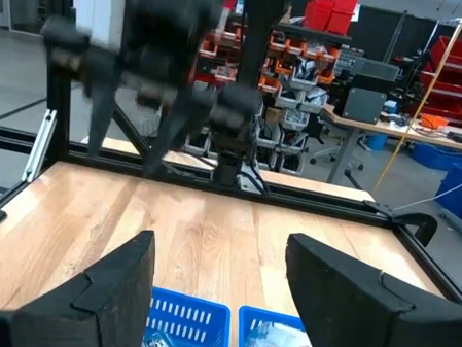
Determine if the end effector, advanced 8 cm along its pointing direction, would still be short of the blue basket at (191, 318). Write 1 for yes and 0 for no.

1

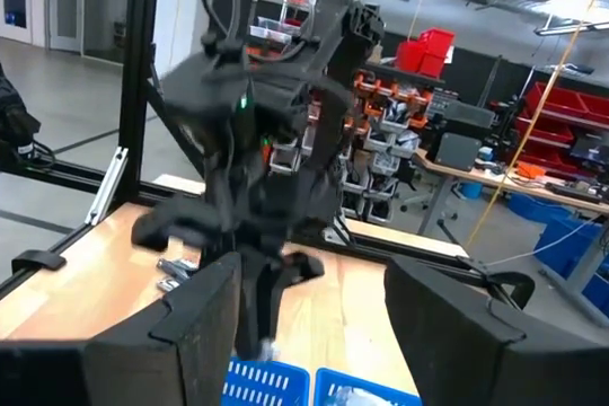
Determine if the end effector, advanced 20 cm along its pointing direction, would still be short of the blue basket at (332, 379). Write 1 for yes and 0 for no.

0

